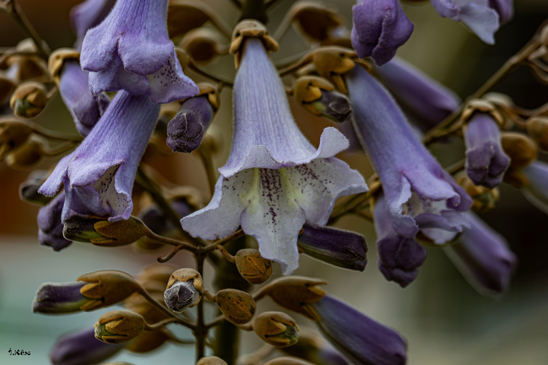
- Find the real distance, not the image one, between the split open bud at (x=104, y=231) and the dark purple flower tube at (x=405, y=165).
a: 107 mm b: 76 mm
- b: 76 mm
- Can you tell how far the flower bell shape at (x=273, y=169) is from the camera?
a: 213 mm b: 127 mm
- a: 213 mm
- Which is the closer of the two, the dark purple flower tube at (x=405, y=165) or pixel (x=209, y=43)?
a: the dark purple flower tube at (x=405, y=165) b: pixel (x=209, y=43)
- a: the dark purple flower tube at (x=405, y=165)
